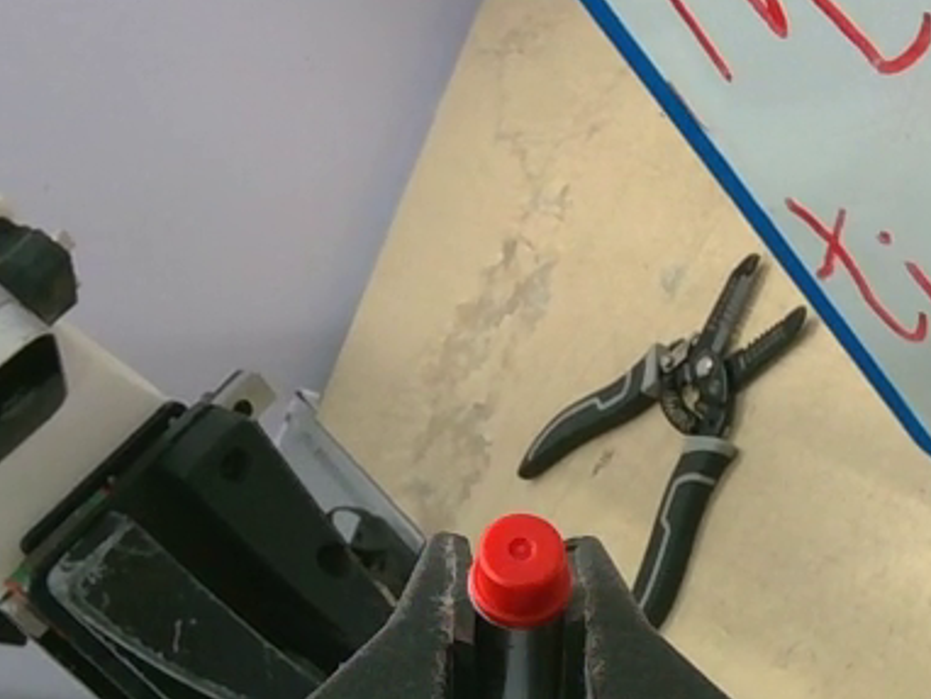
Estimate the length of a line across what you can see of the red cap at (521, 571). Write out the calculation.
Real span ~ 1.1 cm
Edge pixels: (471, 571), (569, 571)
Span in pixels = 569 - 471 = 98 px
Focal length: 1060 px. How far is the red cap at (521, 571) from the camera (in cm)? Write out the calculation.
Distance from the camera = focal length * real span / span in pixels = 1060 * 1.1 / 98 = 11.9 cm
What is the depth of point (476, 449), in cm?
57.9
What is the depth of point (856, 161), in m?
0.234
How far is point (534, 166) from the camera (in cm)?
60.8
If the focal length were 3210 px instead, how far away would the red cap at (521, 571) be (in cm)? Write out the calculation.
Distance from the camera = focal length * real span / span in pixels = 3210 * 1.1 / 98 = 36.0 cm
